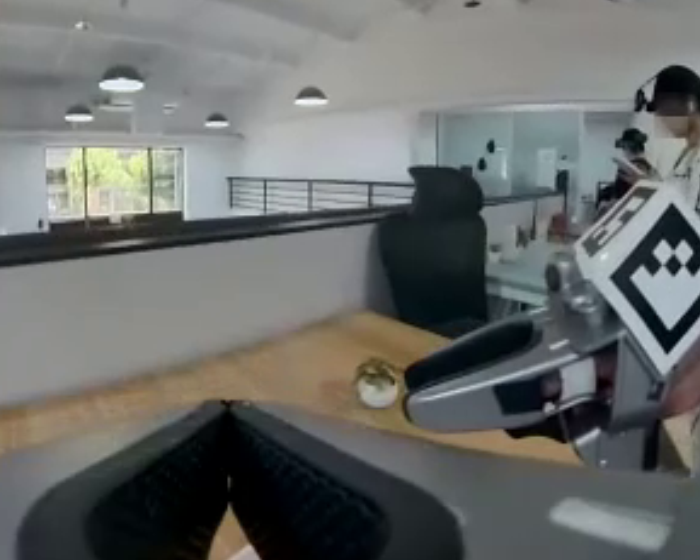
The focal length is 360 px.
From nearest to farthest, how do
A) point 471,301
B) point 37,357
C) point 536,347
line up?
point 536,347, point 37,357, point 471,301

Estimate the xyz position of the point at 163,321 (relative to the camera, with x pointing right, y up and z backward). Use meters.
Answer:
(-0.343, -0.086, -0.626)

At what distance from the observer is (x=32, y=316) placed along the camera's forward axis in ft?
1.43

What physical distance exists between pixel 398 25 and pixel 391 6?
0.45 m

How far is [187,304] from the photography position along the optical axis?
0.66 m

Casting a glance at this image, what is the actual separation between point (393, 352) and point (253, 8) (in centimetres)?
531.8

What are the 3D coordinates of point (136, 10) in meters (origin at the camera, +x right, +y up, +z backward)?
(-2.816, 3.873, -3.734)

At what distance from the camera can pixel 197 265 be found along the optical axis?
0.66m

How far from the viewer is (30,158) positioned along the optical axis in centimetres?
419.4

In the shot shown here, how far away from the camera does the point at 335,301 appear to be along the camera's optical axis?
101.7cm

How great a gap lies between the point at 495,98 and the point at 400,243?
5.04 metres

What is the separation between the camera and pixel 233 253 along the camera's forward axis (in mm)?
722

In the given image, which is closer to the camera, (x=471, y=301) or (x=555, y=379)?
(x=555, y=379)

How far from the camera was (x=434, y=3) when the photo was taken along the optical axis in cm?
487.0

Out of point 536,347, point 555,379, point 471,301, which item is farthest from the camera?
point 471,301

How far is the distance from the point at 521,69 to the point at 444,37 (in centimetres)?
127.4

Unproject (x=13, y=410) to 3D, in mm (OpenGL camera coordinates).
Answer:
(-512, -237, -414)

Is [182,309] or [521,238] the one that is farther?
[521,238]

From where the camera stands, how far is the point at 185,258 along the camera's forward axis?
0.64 metres

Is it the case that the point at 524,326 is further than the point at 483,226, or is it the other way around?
the point at 483,226

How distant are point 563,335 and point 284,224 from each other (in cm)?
69.7

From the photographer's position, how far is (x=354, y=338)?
2.940 ft

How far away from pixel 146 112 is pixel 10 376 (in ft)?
20.54
